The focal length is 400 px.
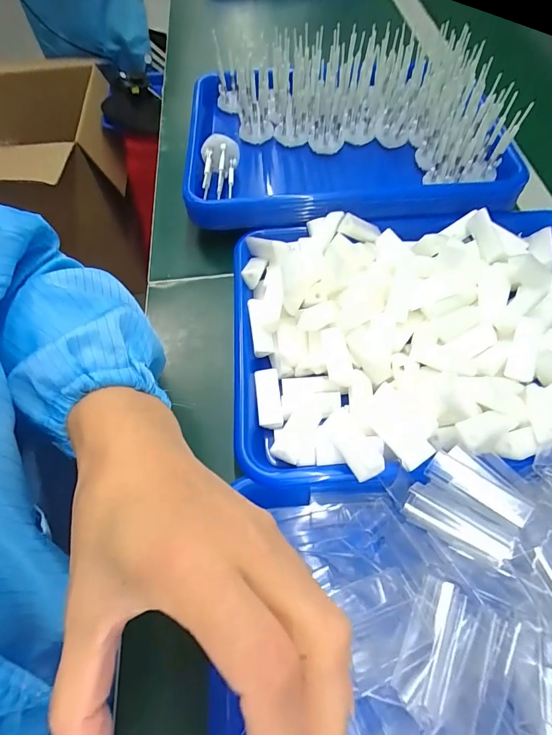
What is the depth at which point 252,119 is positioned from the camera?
44.0 centimetres

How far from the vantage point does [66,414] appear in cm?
19.6

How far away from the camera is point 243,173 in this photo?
46.9 centimetres

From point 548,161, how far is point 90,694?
533mm

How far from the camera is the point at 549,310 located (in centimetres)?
31.0

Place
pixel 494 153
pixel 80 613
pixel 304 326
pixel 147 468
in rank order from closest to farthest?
1. pixel 80 613
2. pixel 147 468
3. pixel 304 326
4. pixel 494 153

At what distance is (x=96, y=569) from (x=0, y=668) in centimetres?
7.2

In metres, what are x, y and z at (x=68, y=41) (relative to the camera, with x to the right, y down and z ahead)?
(-0.575, -0.902, 1.093)

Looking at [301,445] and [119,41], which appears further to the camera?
[119,41]

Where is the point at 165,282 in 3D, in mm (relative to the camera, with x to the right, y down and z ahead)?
(-110, -85, 394)

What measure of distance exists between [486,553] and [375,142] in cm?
42.5

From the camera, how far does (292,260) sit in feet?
1.101

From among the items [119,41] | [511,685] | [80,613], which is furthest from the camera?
[119,41]

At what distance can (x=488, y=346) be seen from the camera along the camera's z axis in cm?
30.6

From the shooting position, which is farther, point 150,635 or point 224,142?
point 224,142

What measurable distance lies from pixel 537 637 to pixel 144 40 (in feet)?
4.837

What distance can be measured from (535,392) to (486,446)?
6.2cm

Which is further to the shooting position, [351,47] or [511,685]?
[351,47]

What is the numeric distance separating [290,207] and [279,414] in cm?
20.0

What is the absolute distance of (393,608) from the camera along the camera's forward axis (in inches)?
8.42

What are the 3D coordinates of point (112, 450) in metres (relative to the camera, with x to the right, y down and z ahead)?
(-0.072, 0.037, 0.173)

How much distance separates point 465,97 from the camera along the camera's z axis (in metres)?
0.407

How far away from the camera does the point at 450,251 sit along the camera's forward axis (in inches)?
12.90
